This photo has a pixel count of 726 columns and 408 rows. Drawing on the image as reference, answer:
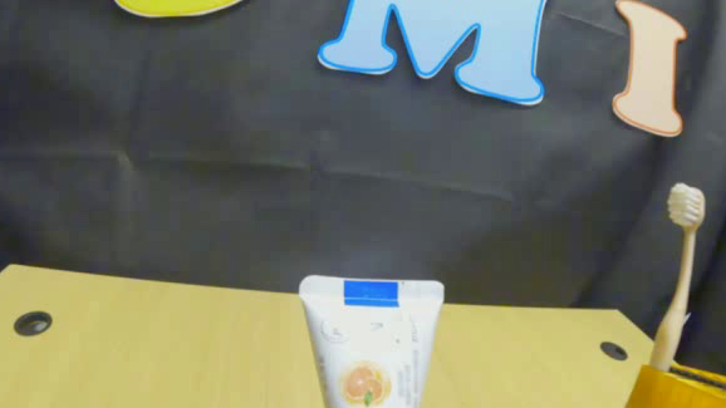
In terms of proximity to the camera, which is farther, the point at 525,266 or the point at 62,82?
the point at 525,266

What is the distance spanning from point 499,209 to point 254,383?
571mm

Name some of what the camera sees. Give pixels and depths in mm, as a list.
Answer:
- toothpaste [371,374]: 93 mm

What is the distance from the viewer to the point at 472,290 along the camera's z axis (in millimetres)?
798

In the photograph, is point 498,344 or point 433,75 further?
point 433,75

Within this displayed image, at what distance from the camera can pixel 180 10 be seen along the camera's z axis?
0.60 m

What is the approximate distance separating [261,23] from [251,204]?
0.37 meters

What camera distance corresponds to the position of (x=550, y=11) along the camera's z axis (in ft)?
2.16

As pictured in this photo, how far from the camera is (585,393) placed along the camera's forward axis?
0.48 metres

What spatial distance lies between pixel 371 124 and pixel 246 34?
28.8 cm

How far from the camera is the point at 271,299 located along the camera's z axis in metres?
0.61

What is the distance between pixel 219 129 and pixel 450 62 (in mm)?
425

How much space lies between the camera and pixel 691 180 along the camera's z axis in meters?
0.78

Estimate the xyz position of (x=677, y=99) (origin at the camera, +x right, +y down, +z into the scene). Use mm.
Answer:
(732, -329, 718)

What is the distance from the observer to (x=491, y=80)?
2.267 ft

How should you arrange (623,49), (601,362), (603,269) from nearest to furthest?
(601,362)
(623,49)
(603,269)

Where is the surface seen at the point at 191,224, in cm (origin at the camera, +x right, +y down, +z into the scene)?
(-31.6, 3.2, 69.8)

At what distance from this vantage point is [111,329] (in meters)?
0.45
